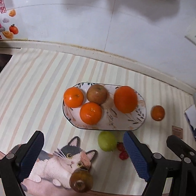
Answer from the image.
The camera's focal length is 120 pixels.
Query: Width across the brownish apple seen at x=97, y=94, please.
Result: About 64 mm, judging by the image.
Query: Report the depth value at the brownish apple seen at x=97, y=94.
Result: Roughly 334 mm from the viewpoint.
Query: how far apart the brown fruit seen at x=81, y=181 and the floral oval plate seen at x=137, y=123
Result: I'd say 244 mm.
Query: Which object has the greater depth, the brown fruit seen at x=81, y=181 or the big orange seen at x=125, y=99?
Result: The big orange.
